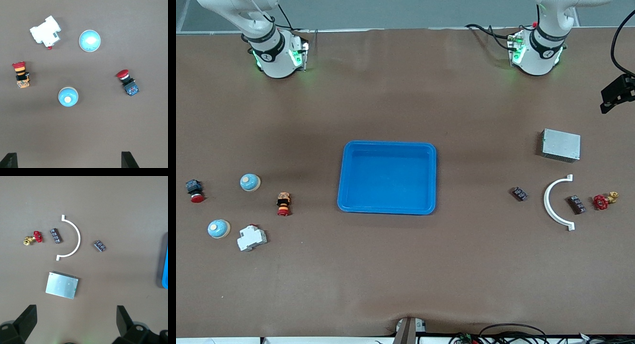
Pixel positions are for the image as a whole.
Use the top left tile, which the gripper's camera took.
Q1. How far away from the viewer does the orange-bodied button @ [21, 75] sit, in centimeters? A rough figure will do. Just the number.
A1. 53

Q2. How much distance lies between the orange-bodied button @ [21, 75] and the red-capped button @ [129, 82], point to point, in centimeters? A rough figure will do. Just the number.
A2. 33

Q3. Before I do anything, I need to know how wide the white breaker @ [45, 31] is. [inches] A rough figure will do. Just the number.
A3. 3

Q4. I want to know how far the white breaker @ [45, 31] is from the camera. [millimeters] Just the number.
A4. 495

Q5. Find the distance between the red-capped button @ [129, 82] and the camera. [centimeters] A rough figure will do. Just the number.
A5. 53

